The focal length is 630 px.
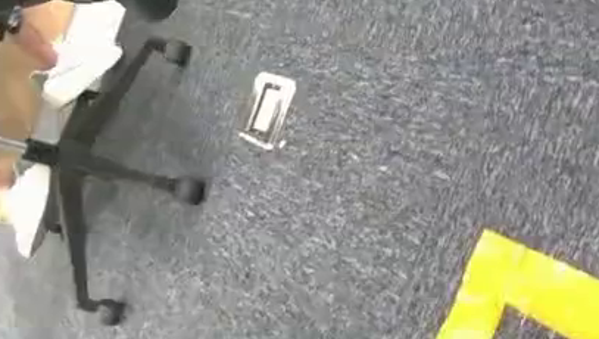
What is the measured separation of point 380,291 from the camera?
0.67 metres

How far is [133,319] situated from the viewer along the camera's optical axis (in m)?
1.03

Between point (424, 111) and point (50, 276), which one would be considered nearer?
point (424, 111)

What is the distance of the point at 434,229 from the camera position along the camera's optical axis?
2.103 feet

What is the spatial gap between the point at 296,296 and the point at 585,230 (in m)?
0.35

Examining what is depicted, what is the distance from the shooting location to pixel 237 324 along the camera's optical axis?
0.83 metres

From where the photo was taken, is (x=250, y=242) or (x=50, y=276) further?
(x=50, y=276)

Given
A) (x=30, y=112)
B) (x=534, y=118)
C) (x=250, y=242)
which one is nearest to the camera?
(x=534, y=118)

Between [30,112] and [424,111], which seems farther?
[30,112]

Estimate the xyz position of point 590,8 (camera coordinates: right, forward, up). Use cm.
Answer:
(25.6, 57.5, 14.2)

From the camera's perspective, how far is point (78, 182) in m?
1.19

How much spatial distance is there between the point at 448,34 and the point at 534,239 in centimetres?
24.6

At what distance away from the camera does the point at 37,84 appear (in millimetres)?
1266

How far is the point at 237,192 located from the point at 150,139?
30.3 cm

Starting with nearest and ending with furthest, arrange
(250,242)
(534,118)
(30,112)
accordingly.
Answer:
(534,118), (250,242), (30,112)

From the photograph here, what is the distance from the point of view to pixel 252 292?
0.82m

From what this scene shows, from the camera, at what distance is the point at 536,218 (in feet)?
1.85

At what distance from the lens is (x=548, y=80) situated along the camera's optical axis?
588 millimetres

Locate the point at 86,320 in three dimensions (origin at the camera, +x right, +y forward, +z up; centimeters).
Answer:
(-40.5, 116.2, -28.6)

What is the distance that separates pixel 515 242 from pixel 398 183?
154mm

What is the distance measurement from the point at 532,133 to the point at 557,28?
0.10m

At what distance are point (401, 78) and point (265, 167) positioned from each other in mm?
237

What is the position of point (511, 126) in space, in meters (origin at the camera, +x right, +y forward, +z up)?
(0.197, 0.606, 0.040)
